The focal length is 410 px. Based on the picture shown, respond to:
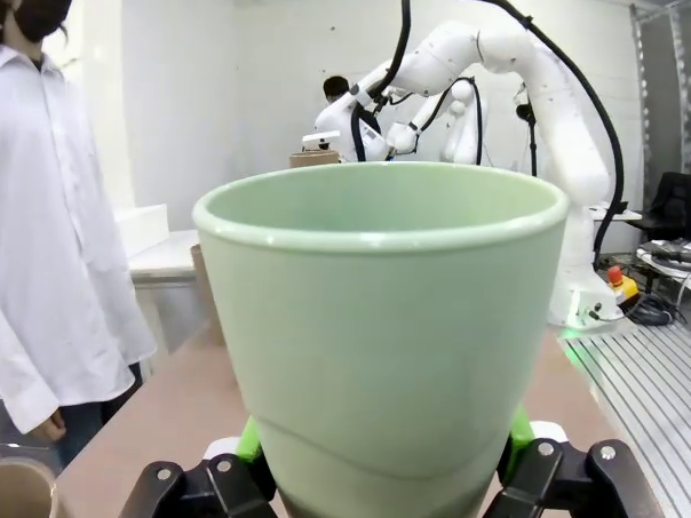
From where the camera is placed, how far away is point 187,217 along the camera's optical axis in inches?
91.18

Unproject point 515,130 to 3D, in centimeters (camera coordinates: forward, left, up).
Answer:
(298.9, -133.8, 101.7)

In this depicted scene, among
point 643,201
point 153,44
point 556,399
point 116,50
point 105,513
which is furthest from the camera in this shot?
point 643,201

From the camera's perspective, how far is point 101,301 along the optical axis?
70.6cm

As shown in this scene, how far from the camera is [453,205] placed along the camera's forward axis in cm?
11.5

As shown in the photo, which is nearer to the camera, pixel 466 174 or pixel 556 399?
pixel 466 174

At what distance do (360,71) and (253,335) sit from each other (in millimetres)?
3519

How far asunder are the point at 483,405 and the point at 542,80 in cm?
85.5

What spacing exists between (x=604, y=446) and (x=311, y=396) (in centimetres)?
7.6

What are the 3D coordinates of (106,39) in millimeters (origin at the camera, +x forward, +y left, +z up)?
(1602, 1165, 1089)

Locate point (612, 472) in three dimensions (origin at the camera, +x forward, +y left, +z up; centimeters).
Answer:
(7.3, -6.2, -4.9)

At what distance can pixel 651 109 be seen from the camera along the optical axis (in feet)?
9.74

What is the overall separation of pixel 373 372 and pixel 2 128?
74.5 centimetres

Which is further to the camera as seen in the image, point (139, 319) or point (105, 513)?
point (139, 319)

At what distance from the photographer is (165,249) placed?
143.8 cm

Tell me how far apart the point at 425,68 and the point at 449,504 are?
0.86 metres

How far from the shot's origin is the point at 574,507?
0.267ft

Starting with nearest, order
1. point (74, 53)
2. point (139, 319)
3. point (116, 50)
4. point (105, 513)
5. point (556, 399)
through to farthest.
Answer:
point (105, 513)
point (556, 399)
point (139, 319)
point (116, 50)
point (74, 53)

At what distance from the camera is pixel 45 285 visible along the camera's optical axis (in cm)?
57.5

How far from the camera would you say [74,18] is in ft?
5.10

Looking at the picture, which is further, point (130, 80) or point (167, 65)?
point (167, 65)

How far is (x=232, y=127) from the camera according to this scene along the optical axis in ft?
9.78
